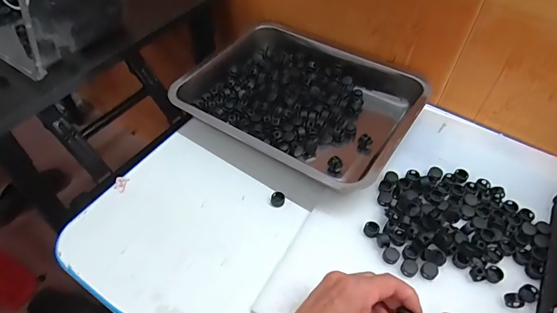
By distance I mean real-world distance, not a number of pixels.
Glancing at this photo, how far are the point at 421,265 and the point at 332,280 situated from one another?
0.125 m

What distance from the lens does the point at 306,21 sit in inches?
25.19

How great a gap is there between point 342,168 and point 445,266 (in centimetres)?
16.5

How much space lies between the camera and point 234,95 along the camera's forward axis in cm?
58.2

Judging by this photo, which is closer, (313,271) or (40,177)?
(313,271)

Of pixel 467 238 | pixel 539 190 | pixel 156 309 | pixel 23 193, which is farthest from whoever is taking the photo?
pixel 23 193

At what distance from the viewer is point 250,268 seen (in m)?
0.427

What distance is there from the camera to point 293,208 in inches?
18.64

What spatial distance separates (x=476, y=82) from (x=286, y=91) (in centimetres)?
26.6

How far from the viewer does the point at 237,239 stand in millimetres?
452

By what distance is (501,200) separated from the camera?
467 mm

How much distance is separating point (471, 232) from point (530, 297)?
0.083 meters

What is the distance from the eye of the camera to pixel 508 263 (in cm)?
42.1

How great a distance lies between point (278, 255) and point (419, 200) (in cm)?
17.9

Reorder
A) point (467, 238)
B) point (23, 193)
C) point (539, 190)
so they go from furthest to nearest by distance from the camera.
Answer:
point (23, 193) → point (539, 190) → point (467, 238)

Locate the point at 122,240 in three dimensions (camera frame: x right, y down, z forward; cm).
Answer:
(-18.1, 9.7, 44.6)

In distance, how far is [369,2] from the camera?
55.8 cm

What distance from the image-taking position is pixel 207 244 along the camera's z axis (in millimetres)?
448

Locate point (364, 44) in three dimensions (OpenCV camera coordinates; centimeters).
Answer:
(13.4, -17.5, 60.3)

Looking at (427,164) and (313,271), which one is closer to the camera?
(313,271)

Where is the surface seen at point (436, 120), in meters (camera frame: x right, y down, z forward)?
(0.228, -0.052, 0.555)

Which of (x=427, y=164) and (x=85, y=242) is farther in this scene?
(x=427, y=164)

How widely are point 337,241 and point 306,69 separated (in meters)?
0.299
